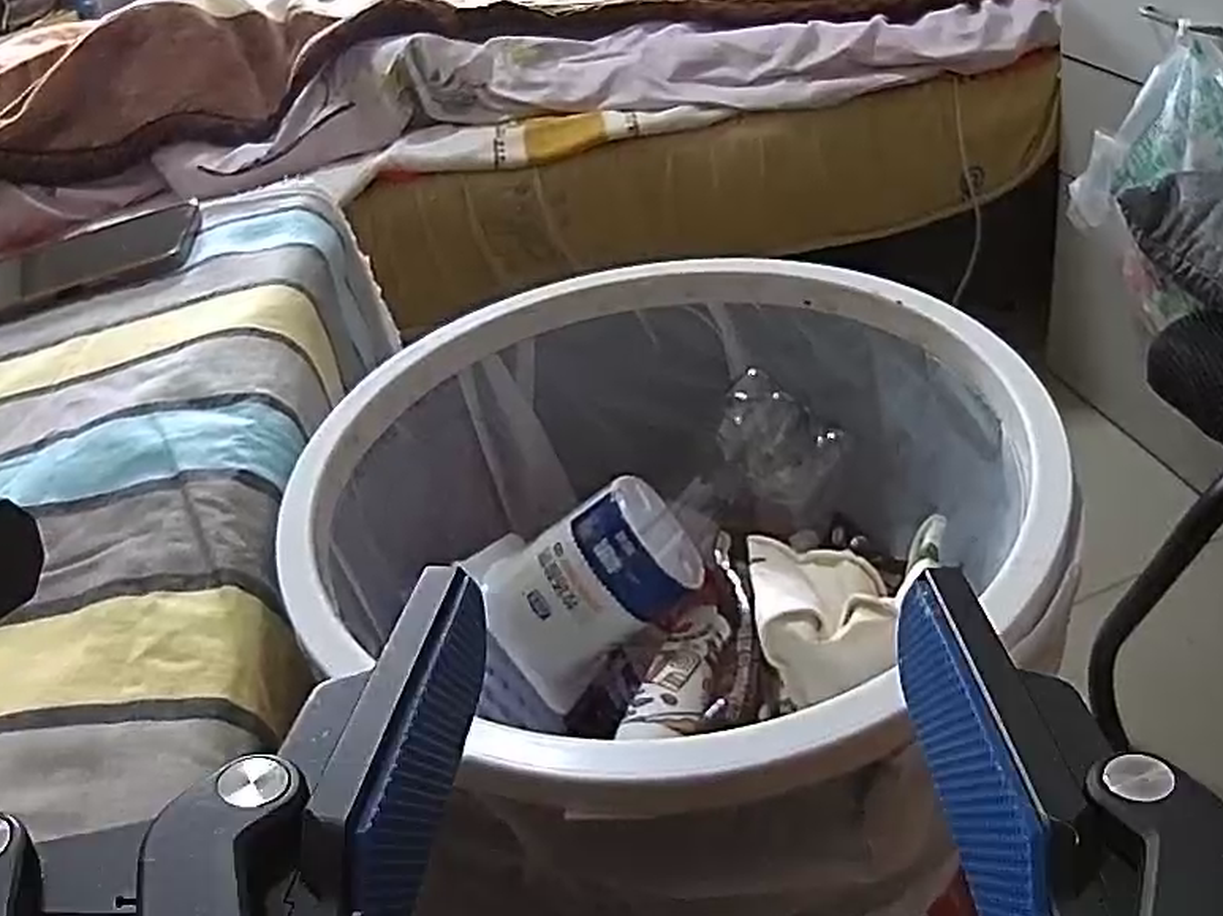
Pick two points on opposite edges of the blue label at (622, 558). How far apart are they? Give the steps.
True span ≈ 4.3 cm
Opposite edges: (583, 510), (668, 615)
Span in the image = sqrt((668 - 583)^2 + (615 - 510)^2) = 135 px
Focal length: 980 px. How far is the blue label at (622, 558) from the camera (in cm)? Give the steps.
Distance from the camera = focal length * true span / span in the image = 980 * 4.3 / 135 = 31.2 cm
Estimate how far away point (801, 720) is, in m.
0.198
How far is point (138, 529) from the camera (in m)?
0.282
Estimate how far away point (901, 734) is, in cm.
19.6
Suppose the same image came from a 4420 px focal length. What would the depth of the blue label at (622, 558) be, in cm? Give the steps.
Distance from the camera = focal length * true span / span in the image = 4420 * 4.3 / 135 = 140.8 cm
